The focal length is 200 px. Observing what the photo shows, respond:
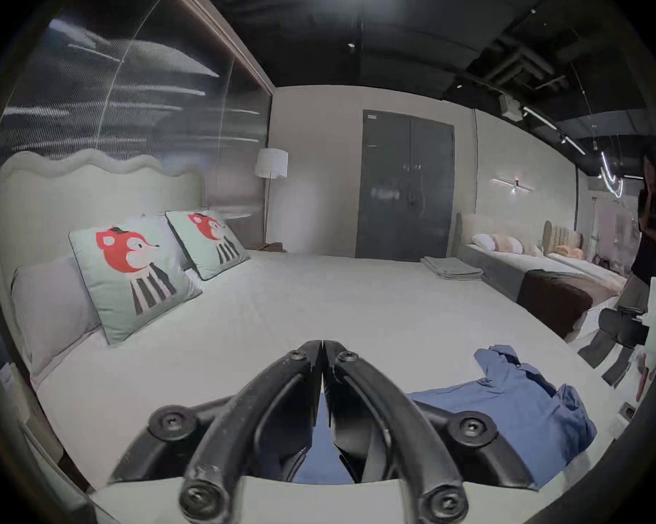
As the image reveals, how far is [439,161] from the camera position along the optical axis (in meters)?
2.504

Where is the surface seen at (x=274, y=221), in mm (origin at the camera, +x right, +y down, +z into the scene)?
(-785, -591, 2901)

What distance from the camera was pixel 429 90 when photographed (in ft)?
6.789

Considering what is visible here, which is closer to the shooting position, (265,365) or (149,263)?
(265,365)

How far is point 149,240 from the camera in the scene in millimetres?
558

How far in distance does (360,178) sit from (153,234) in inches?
102.37

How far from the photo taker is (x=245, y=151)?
2042 mm

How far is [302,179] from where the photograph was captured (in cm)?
272.7

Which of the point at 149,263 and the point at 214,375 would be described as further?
the point at 149,263

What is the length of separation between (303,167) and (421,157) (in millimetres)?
1737

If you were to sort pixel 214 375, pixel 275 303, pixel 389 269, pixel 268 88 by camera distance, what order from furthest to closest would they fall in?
pixel 268 88 > pixel 389 269 > pixel 275 303 > pixel 214 375

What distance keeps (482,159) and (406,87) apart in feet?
5.331

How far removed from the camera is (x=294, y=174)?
2715 mm

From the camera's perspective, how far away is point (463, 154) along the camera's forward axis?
7.951 feet

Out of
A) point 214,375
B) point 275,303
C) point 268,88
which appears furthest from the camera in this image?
point 268,88

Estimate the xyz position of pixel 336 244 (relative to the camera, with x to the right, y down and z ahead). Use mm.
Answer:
(117, -254, 2940)

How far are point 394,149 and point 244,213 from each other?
2.208m

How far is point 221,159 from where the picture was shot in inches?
63.24

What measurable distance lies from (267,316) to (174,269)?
0.387 meters

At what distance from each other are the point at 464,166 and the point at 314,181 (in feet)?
7.657

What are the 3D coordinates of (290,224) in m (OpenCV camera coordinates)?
(-0.545, -0.542, 2.900)

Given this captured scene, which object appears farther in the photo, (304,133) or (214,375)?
(304,133)

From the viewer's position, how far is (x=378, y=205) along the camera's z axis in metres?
2.760
